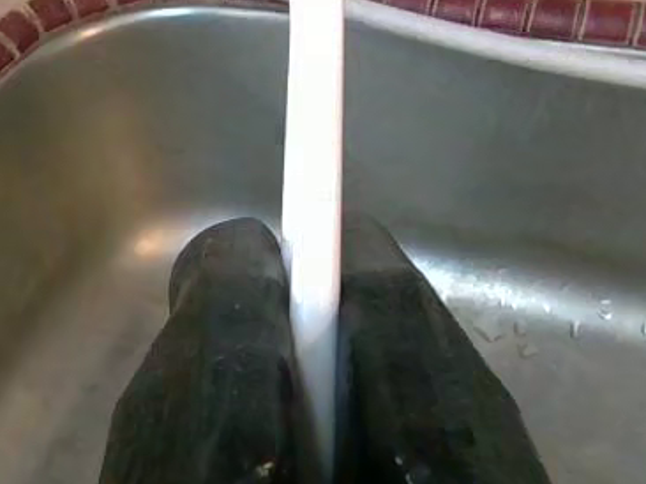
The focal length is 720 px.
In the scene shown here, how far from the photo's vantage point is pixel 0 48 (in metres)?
0.287

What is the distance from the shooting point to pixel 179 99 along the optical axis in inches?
13.09

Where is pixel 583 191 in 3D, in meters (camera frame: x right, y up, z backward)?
(0.108, 0.021, -0.308)

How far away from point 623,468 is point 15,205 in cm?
29.0

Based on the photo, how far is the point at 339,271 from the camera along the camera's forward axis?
7.2cm

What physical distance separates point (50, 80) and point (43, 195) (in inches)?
2.08

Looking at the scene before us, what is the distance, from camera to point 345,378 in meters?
0.066

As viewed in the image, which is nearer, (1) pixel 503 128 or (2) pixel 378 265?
(2) pixel 378 265

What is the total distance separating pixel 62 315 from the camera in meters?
0.344

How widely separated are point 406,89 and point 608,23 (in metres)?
0.078

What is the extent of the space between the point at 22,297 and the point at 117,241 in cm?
5.9

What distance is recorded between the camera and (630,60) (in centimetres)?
26.3

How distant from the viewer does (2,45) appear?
288mm

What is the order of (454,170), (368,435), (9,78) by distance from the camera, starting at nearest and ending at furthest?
(368,435) → (9,78) → (454,170)

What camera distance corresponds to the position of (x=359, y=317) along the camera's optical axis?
0.223 feet

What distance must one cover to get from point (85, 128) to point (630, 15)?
9.17 inches

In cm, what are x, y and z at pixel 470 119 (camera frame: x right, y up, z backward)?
(6.0, 5.1, -30.1)

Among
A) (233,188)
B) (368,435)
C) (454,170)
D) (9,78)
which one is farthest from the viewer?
(233,188)

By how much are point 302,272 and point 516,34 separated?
0.239 metres

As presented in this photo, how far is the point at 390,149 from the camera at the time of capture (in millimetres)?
324

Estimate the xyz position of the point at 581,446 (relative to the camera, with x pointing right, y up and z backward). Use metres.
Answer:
(0.113, -0.090, -0.329)

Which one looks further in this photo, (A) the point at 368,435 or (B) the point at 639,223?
(B) the point at 639,223

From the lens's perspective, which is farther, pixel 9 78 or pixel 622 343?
pixel 622 343
